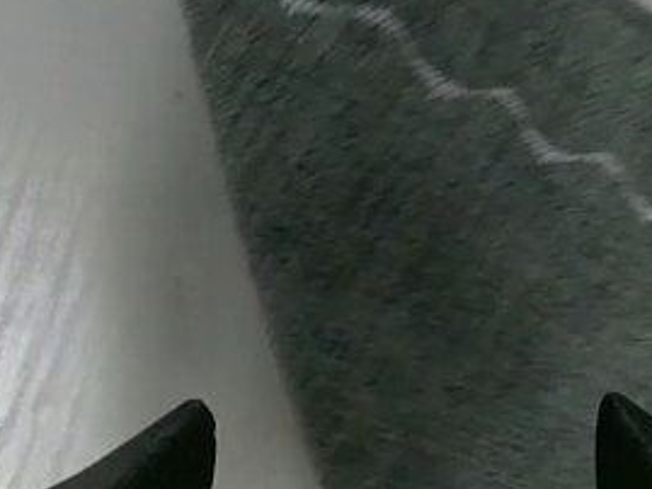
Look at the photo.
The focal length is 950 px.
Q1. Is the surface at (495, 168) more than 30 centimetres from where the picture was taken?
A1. No.

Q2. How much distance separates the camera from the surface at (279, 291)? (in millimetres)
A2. Around 158 millimetres.

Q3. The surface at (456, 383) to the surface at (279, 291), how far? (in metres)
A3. Around 0.034 metres.

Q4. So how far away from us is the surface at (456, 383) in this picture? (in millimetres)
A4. Around 162 millimetres.

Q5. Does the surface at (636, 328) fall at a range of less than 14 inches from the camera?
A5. Yes.

